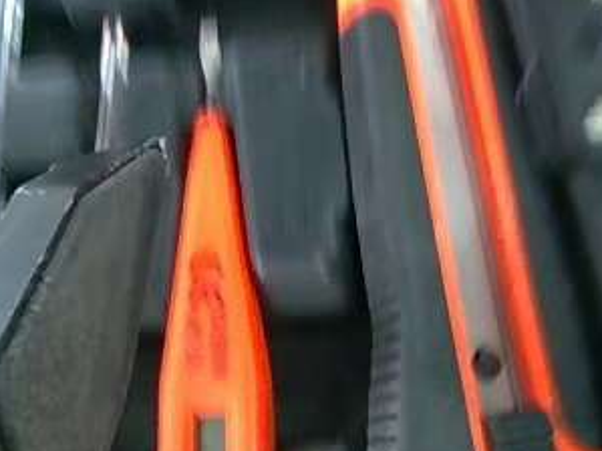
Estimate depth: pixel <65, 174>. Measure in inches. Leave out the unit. 3.3
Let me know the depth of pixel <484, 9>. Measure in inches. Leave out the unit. 5.7
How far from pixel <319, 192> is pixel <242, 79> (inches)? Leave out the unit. 1.1
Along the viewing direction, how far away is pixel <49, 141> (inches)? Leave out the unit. 6.0
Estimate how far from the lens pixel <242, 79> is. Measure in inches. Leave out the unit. 5.9
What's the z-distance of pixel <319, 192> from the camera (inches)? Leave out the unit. 5.6
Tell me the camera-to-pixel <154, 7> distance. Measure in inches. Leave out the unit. 6.2
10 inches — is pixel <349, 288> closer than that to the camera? Yes.
